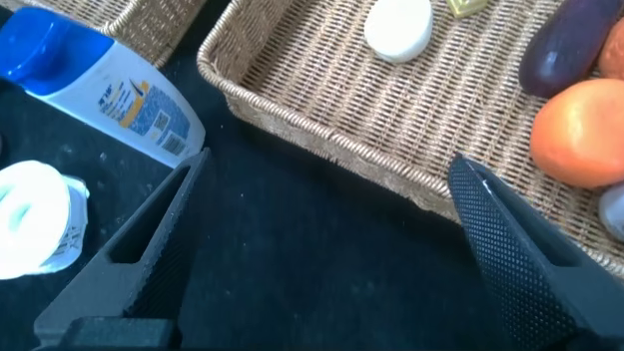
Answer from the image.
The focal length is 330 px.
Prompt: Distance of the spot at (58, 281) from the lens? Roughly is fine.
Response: Around 30 centimeters.

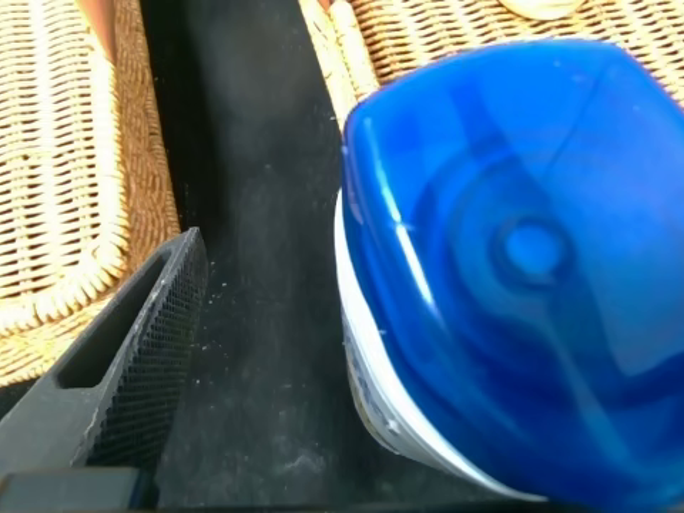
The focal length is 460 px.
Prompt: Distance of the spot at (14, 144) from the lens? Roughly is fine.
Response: Around 23 centimeters.

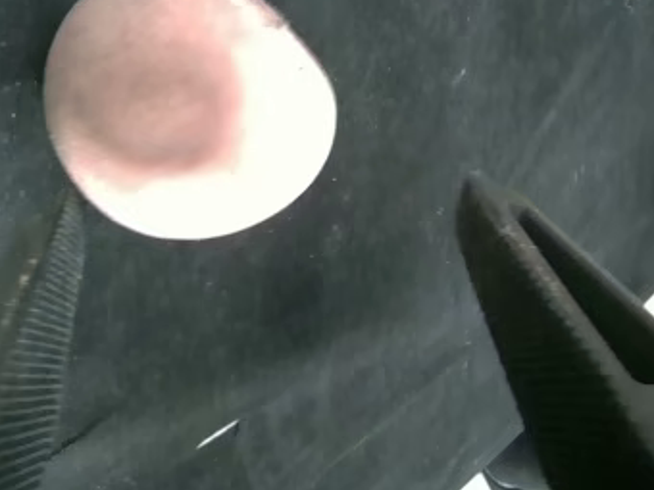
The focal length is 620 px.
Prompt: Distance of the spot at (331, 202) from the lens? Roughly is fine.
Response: Around 23 centimeters.

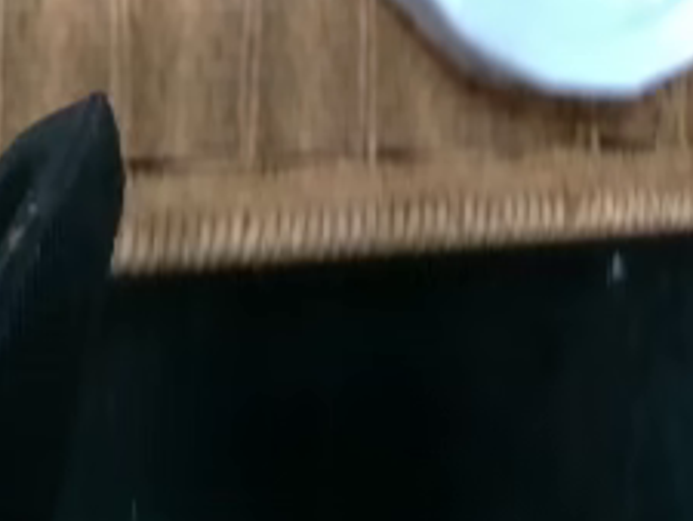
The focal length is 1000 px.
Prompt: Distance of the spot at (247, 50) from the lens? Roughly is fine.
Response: Around 24 centimeters.

